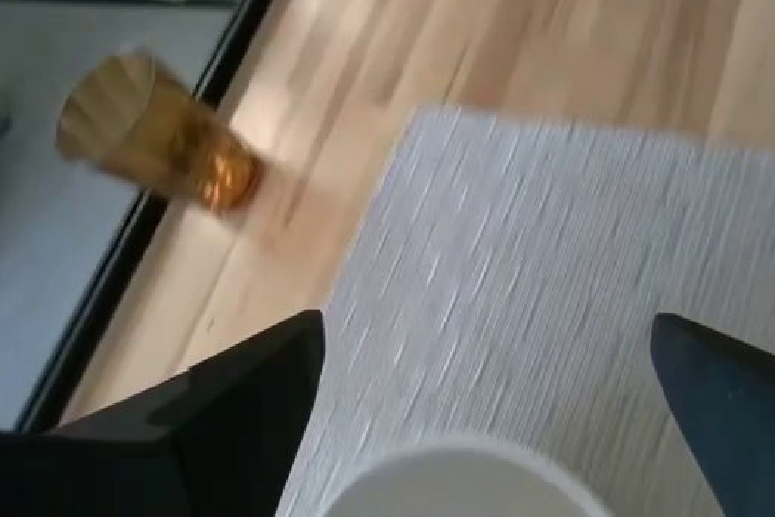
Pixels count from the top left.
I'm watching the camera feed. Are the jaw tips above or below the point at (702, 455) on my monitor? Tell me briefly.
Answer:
The jaw tips appear above the point at (702, 455) in the picture.
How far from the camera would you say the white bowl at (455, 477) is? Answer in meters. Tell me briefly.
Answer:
Maybe 0.237 metres.
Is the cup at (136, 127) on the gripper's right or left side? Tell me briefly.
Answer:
Left, I think.
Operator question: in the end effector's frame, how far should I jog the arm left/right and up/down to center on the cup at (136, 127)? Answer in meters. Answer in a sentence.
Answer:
Aligning the claw with the cup at (136, 127) in gripper coordinates takes 0.223 metres left and 0.028 metres up.
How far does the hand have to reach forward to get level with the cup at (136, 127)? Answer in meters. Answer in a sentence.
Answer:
It's 0.229 metres.
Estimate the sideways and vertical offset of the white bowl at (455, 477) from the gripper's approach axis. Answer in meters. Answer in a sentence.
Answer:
It's 0.010 metres left and 0.129 metres down in the gripper's frame.
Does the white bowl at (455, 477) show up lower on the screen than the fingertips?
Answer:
Yes.
